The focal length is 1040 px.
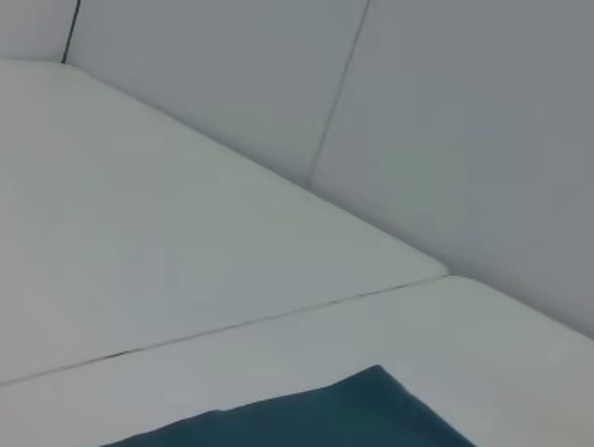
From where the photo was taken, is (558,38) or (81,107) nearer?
(558,38)

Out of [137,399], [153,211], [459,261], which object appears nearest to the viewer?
[137,399]

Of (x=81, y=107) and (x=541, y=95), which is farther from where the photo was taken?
(x=81, y=107)

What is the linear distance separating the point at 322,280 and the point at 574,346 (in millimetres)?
229

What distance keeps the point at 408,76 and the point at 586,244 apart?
0.238 metres

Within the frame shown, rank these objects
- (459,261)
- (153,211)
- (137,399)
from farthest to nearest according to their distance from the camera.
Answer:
(459,261) → (153,211) → (137,399)

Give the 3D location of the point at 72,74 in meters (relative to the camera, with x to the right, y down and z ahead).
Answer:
(-0.277, -0.184, 1.266)

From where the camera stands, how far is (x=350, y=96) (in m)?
1.103

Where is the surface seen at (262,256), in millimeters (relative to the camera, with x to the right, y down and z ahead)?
(-29, 28, 894)

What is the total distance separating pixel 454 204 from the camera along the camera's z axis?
3.444ft

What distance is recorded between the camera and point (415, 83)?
1.060 meters

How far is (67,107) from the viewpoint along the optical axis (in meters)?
1.128

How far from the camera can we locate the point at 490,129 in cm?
102.1

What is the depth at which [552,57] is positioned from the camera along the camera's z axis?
981 millimetres

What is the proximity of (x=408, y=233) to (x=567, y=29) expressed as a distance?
25.3 centimetres

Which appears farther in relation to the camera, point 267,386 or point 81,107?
point 81,107

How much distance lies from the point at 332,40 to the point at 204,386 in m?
0.559

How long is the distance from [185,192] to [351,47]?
252 mm

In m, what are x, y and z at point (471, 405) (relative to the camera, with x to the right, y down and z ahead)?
(0.120, 0.125, 0.748)

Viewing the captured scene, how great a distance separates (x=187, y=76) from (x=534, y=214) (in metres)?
0.440

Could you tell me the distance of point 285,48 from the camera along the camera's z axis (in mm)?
1141

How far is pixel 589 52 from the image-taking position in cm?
96.3

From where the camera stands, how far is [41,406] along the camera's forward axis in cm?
55.6
